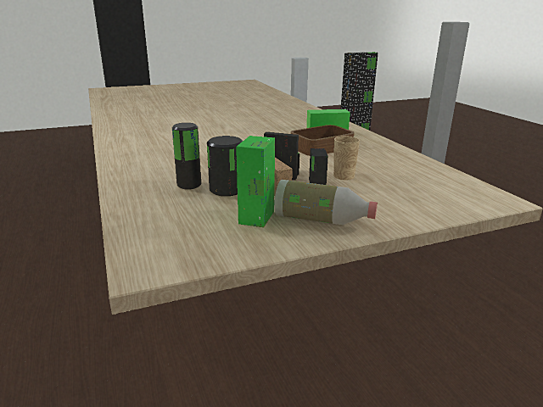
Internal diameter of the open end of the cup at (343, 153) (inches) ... 2.0
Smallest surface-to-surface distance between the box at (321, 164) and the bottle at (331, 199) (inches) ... 4.1
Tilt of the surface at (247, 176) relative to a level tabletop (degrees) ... 90
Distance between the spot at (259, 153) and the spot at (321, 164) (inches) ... 9.2
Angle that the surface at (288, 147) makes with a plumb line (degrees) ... 0
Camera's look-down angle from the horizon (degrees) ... 25
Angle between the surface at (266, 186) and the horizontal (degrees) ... 90
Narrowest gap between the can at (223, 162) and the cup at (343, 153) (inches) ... 8.4
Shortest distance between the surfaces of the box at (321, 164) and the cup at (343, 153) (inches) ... 1.1
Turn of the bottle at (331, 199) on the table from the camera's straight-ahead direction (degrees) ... 72
